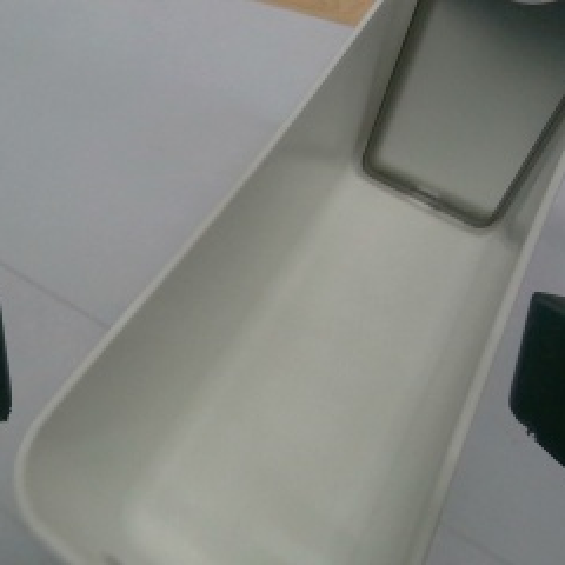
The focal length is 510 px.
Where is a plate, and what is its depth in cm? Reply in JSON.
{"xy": [476, 107], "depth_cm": 24.8}
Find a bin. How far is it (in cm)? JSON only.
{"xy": [302, 354], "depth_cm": 24.5}
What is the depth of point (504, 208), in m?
0.26
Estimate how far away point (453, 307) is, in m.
0.25
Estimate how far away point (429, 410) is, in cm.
22.7
